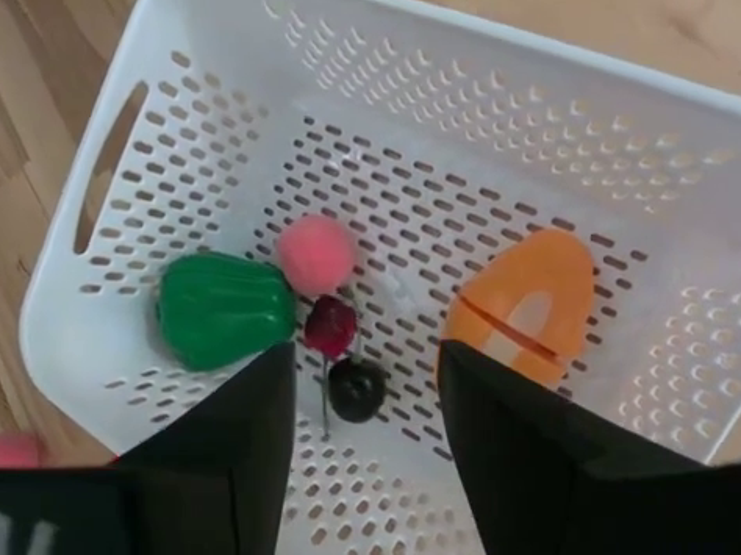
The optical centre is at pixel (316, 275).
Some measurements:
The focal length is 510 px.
The pink ball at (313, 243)'s position minus the fingertip position, in camera axes x forward, y right, z up, units of m: what is it?
(0.088, -0.015, 0.031)
Suppose the fingertips of the gripper sit at the origin. Along the camera axes, x forward, y right, z up, where is the cherry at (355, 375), in m?
(0.093, 0.001, -0.022)
